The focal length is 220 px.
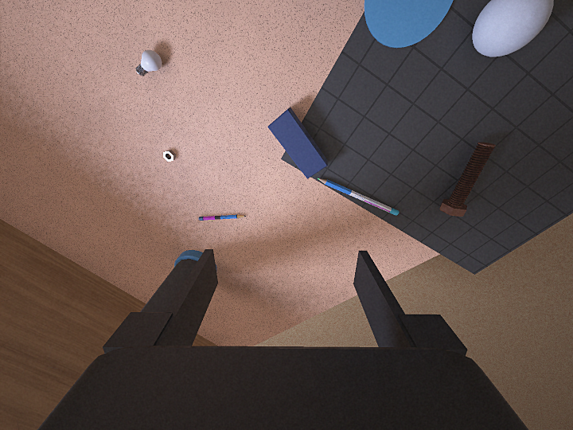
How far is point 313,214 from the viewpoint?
39.7 cm

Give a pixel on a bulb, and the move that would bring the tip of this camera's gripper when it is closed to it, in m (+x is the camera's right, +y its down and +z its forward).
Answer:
(149,62), offset (-0.177, -0.223, 0.167)

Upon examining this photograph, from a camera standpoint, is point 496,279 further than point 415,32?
Yes

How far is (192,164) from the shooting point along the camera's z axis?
375 mm

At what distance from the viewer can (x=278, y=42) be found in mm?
275

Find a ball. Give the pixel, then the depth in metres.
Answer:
(509, 25), 0.204 metres

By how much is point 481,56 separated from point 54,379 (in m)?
0.859

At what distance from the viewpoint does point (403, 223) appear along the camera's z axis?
1.255 ft

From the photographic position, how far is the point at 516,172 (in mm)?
318

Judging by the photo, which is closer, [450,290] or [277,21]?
[277,21]

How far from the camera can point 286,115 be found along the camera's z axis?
0.954 feet

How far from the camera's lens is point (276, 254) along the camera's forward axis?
457 millimetres

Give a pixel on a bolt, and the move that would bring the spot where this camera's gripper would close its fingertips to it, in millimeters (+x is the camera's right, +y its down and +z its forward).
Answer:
(467,181), offset (256, -75, 194)

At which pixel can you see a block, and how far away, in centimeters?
(298, 143), 30.7 centimeters

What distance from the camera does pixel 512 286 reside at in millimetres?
1213

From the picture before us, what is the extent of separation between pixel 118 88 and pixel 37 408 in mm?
572

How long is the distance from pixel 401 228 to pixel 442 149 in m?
0.139

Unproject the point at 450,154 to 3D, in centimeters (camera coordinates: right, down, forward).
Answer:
(23.5, -8.6, 31.7)

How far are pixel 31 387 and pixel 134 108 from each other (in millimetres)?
535

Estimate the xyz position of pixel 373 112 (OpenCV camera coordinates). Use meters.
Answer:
(0.119, -0.140, 0.301)

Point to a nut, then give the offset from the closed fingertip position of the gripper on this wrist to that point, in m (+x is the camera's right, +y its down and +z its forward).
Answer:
[168,157], offset (-0.198, -0.124, 0.254)

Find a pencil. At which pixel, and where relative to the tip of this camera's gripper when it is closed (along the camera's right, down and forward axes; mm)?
[360, 197], offset (120, -56, 242)
